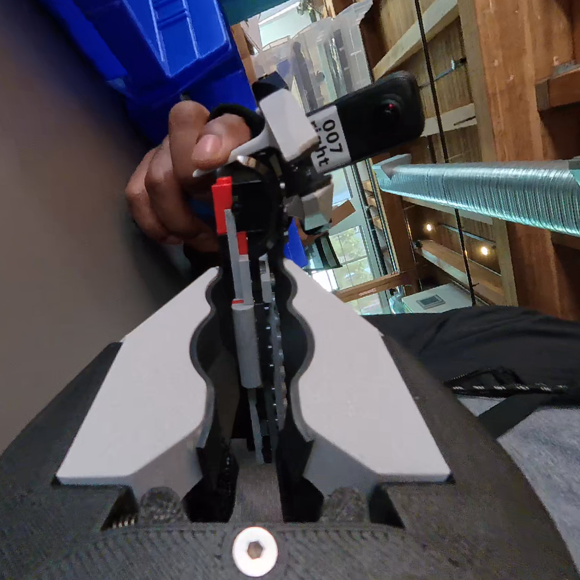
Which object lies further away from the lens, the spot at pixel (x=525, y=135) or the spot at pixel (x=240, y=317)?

spot at pixel (x=525, y=135)

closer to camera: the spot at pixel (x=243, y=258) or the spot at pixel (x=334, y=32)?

spot at pixel (x=243, y=258)

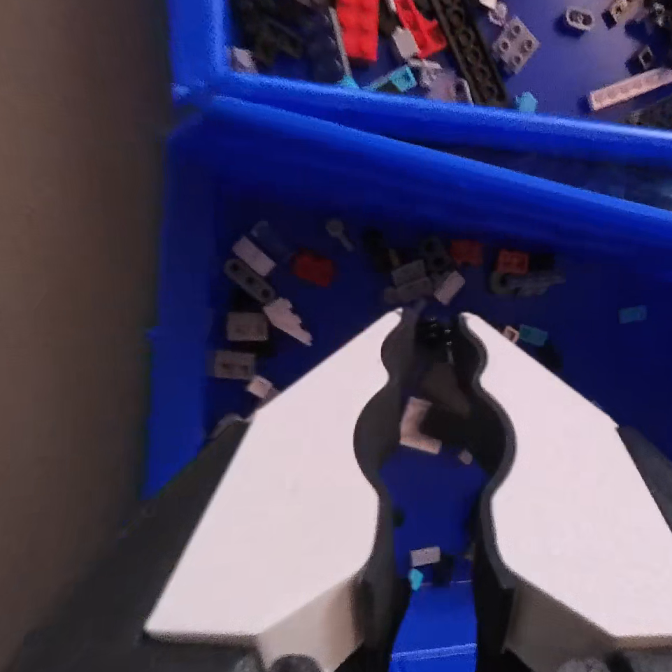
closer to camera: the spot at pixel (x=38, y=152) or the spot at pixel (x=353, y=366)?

spot at pixel (x=353, y=366)

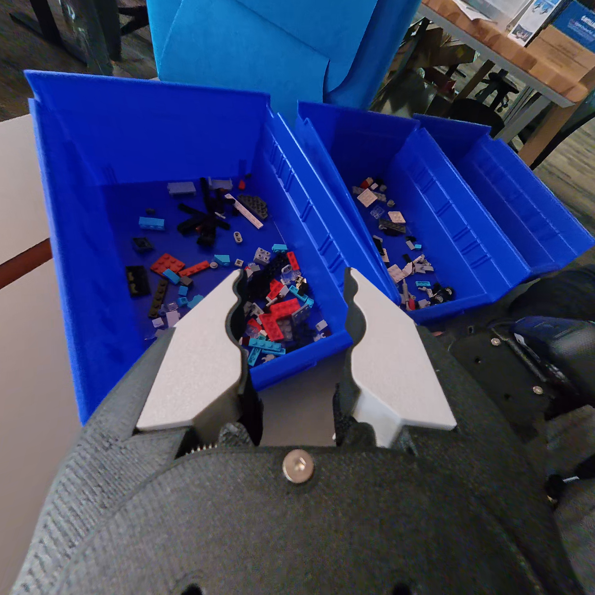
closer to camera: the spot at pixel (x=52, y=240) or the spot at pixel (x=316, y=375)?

spot at pixel (x=52, y=240)

